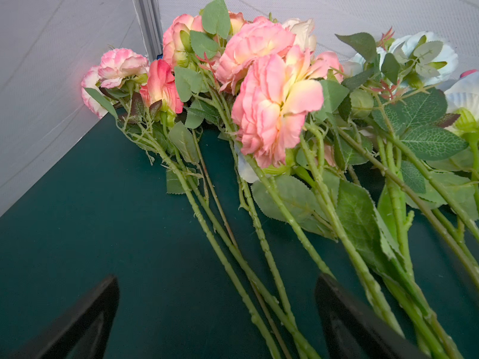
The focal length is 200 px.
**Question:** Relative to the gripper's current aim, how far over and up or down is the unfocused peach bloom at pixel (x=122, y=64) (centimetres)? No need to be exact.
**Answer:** left: 12 cm, up: 9 cm

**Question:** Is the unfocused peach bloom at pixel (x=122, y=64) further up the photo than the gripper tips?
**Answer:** yes

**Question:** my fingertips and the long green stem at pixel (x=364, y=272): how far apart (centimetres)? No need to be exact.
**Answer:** about 8 cm

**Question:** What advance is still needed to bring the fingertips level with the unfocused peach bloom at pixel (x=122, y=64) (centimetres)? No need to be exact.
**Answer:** about 22 cm

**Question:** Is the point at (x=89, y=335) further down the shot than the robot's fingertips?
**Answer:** yes

